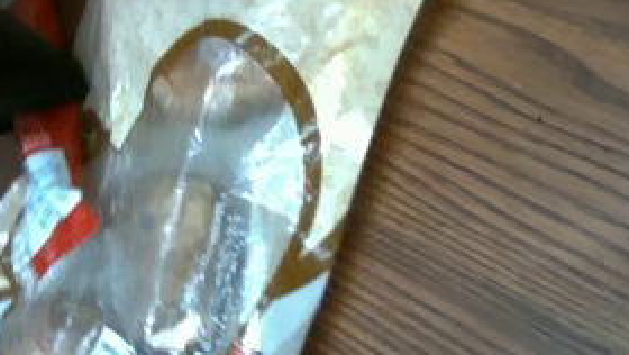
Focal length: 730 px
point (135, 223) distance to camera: 22.1 cm
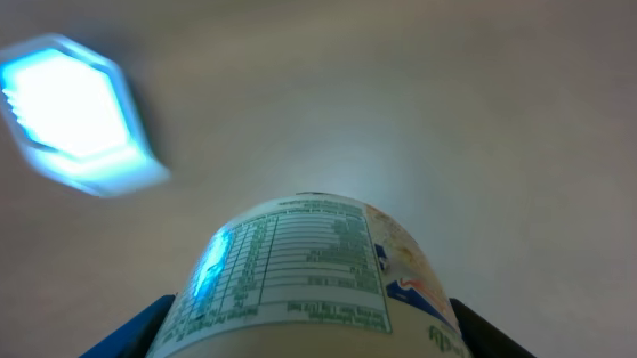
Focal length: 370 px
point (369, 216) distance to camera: 9.8 cm
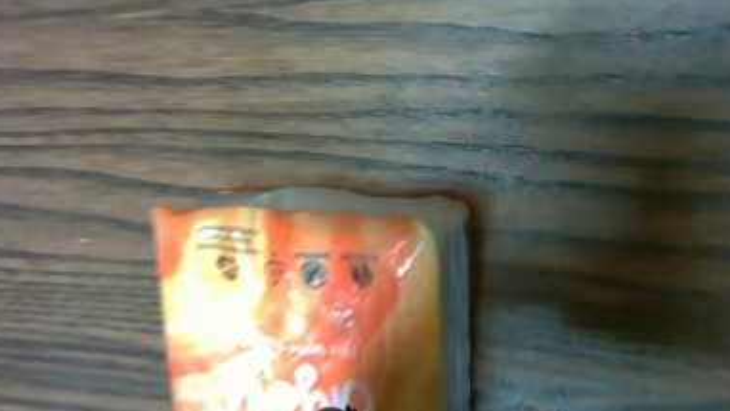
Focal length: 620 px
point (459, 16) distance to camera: 11.1 cm
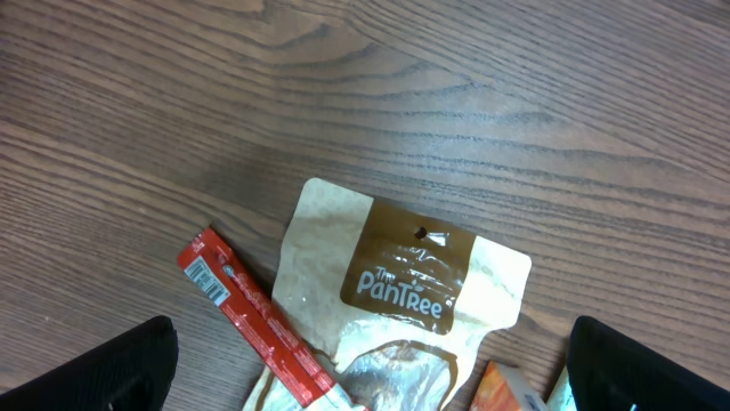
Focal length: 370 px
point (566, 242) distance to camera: 24.2 cm
